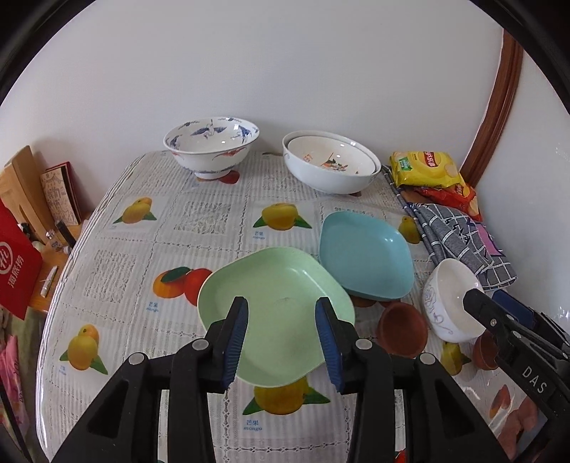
### What's the 3D distance pixel column 298, row 62 to the white bowl near column 448, row 299 in centimetres? A rough figure will do. Digits only.
52

### The white bowl near column 448, row 299 vs pixel column 391, row 127: is the first one nearer the camera?
Yes

### Checking: how far is pixel column 405, row 258 from my camera right now in centimetres? A rough figure will do. Digits only.
29

